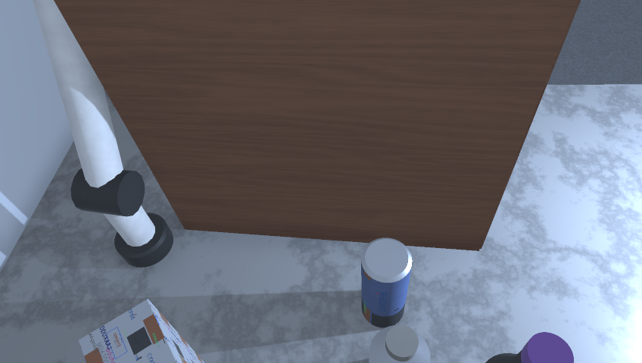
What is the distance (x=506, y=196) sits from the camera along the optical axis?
677 millimetres

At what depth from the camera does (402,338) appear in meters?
0.425

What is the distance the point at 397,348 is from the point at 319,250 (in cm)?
24.1

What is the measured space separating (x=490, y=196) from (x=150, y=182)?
519mm

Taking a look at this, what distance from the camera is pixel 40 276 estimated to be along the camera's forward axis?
0.650 meters

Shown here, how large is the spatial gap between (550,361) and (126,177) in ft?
1.539

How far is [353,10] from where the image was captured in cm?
36.5

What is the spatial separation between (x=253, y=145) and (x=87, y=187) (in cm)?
20.7

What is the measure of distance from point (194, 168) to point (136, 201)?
8.7cm

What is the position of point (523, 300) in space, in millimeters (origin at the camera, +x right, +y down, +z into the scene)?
(255, 150, 577)

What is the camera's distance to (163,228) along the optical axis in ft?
2.110

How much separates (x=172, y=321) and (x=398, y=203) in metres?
0.327

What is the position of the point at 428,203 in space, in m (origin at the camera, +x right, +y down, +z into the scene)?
(0.130, 0.026, 0.554)

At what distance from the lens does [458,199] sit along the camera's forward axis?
0.540 metres

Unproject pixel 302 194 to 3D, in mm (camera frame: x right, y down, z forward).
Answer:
(-23, 17, 573)

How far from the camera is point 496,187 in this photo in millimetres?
515

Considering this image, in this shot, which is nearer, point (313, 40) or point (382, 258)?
point (313, 40)

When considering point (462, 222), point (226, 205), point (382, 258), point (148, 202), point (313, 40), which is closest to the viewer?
point (313, 40)

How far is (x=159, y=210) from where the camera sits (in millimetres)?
707

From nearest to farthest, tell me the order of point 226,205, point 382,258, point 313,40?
point 313,40, point 382,258, point 226,205

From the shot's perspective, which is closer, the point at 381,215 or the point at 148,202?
the point at 381,215

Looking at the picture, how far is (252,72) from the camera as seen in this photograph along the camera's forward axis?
42.8 centimetres
